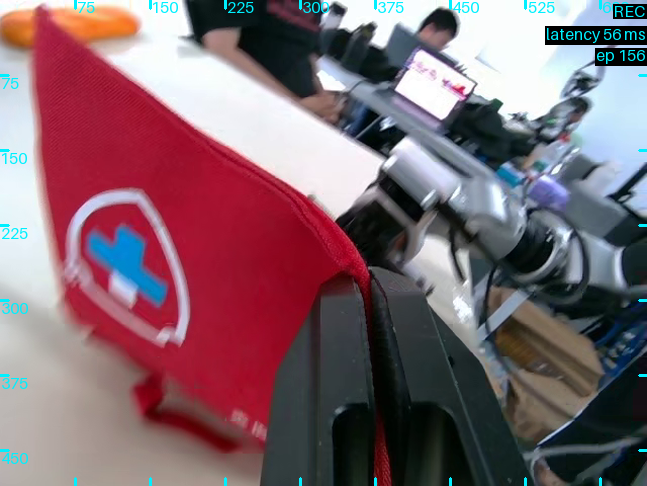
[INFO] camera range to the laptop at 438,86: 154.0 cm
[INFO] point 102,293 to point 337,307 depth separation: 10.3 cm
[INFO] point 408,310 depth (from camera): 7.4 cm
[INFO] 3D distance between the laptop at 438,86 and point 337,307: 165.3 cm
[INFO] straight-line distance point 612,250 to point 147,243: 44.3 cm
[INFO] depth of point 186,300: 15.3 cm
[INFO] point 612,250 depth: 40.4 cm
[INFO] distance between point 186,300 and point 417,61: 161.8 cm
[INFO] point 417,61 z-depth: 153.6 cm
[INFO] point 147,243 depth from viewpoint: 14.5 cm
